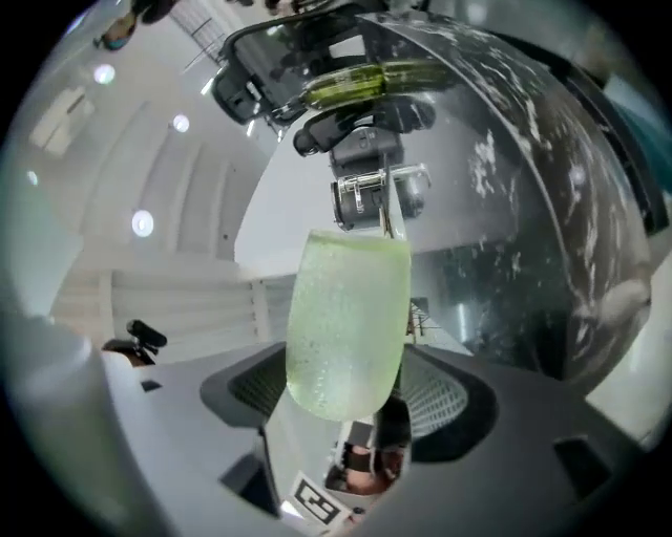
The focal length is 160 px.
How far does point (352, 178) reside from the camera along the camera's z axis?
58.9cm

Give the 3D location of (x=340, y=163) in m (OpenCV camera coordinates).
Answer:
(0.037, -1.418, 1.948)

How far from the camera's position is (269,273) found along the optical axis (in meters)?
1.718

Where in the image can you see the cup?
(347, 325)

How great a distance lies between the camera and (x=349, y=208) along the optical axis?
5.612 feet

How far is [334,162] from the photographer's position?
1944 mm

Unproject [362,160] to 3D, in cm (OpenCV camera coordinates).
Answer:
(33.6, -143.8, 191.5)

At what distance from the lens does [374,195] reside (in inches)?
63.07

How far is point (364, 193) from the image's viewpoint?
165.3 cm

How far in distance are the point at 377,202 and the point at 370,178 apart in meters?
1.116

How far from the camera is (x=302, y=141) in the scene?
1.085 meters

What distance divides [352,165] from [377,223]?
0.976 m

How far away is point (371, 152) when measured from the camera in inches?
70.94
